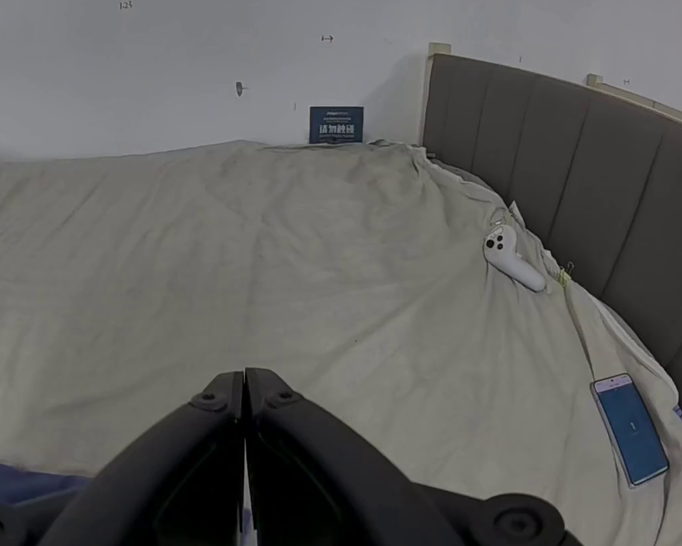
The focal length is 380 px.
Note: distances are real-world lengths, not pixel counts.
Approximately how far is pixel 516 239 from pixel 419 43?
78.5 cm

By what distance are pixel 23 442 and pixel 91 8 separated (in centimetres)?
112.5

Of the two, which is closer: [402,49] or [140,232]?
[140,232]

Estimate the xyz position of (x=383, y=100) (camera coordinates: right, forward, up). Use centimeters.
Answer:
(15.7, 113.7, 54.5)

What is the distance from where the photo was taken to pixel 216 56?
0.929 metres

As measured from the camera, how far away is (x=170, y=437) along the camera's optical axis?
70mm

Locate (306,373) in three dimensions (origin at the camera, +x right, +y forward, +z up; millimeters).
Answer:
(-35, 414, -112)

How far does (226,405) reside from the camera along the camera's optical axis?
0.282 feet

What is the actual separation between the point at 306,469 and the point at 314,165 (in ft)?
2.970

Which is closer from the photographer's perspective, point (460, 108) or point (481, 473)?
point (481, 473)

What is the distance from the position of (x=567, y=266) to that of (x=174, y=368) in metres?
0.608

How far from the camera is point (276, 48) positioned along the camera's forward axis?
96.2 cm

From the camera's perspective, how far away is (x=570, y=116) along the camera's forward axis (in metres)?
0.546

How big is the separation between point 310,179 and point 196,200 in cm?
26.6

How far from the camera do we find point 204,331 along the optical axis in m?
0.442

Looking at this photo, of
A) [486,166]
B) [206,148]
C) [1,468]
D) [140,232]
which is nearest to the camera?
[1,468]

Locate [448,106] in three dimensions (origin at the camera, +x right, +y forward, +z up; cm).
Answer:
(30.9, 94.3, 43.2)

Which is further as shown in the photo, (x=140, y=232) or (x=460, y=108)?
(x=460, y=108)

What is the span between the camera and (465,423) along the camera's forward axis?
0.381 meters

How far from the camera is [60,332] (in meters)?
0.388

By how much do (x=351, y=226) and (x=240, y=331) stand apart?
0.309 meters

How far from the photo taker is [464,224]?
0.697 m

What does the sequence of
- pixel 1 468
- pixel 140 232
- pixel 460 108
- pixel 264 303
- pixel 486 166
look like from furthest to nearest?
1. pixel 460 108
2. pixel 486 166
3. pixel 140 232
4. pixel 264 303
5. pixel 1 468
